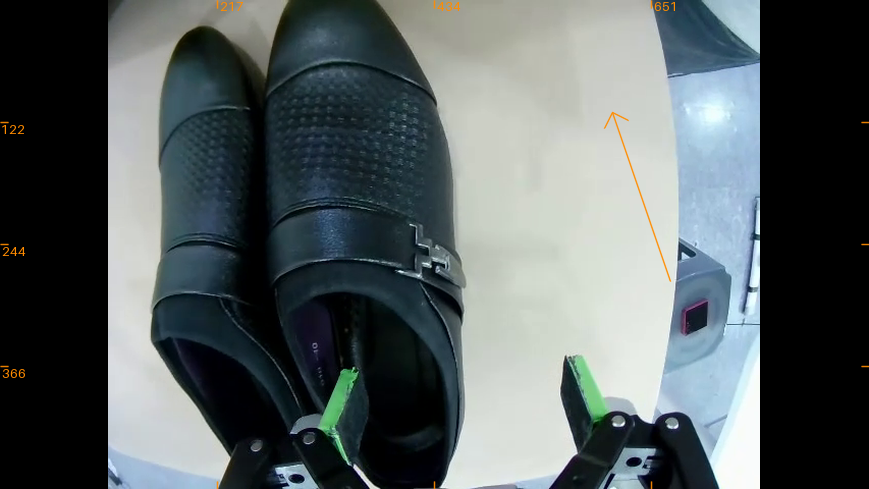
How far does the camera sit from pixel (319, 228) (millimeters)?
127

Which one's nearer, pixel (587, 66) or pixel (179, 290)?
pixel (179, 290)

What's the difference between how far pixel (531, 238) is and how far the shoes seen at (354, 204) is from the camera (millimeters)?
82

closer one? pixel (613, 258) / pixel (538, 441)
pixel (613, 258)

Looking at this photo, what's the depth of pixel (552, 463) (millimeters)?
261

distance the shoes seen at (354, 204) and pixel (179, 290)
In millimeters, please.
82

